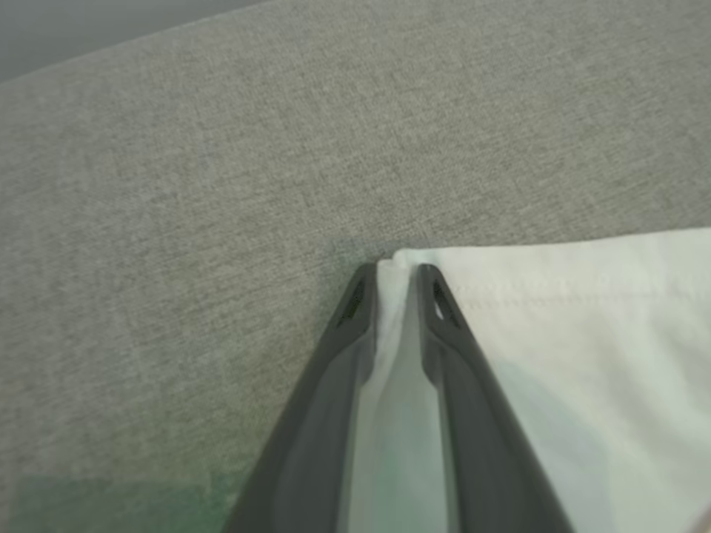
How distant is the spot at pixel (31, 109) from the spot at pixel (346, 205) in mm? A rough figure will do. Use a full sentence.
Measured in 3D, the distance from the spot at pixel (346, 205) to the spot at pixel (31, 109) is 100 millimetres.
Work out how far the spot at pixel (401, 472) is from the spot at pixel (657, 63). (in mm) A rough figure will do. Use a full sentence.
The spot at pixel (657, 63) lies at a distance from the spot at pixel (401, 472) of about 156 millimetres.
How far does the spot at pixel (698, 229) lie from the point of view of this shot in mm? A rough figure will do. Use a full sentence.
From the lens, the spot at pixel (698, 229) is about 98 millimetres away.
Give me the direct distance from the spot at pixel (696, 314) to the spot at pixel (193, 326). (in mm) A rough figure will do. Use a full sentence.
The estimated distance from the spot at pixel (193, 326) to the spot at pixel (696, 314) is 136 millimetres.
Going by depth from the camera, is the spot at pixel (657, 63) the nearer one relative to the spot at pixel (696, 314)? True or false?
false
